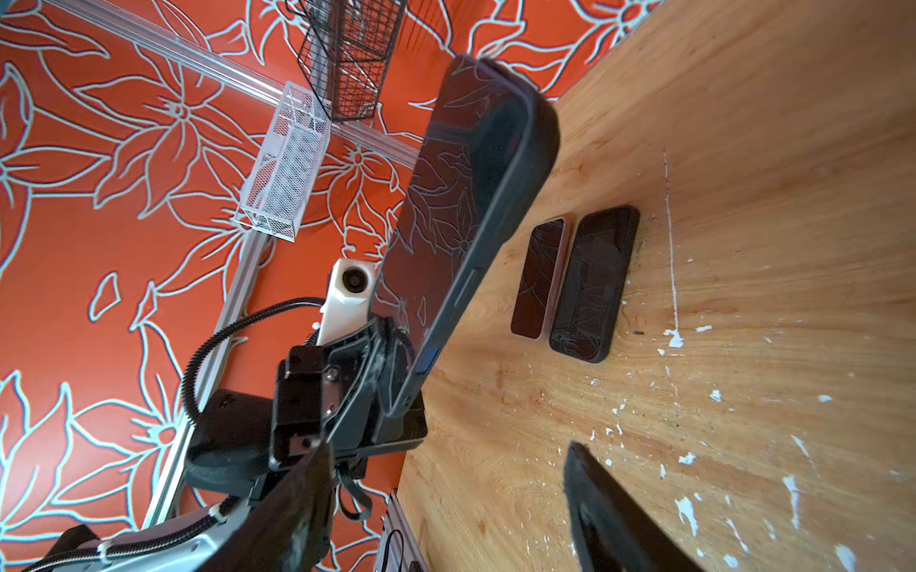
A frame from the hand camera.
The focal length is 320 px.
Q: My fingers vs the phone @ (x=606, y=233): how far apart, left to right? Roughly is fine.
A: About 17 cm right.
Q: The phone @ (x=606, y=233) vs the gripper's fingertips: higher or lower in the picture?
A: The phone @ (x=606, y=233) is higher in the picture.
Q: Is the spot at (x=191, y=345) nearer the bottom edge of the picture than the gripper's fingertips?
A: No.
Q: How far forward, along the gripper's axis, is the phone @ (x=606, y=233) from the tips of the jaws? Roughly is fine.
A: The phone @ (x=606, y=233): 25 cm.
